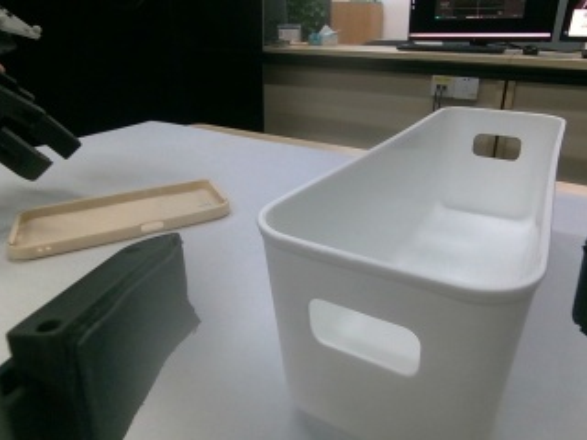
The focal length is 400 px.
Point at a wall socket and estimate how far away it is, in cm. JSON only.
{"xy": [463, 87], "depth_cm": 144.8}
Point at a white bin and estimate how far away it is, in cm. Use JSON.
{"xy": [408, 241], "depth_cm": 31.4}
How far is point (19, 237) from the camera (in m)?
0.328
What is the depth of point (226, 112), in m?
1.576
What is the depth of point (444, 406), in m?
0.133
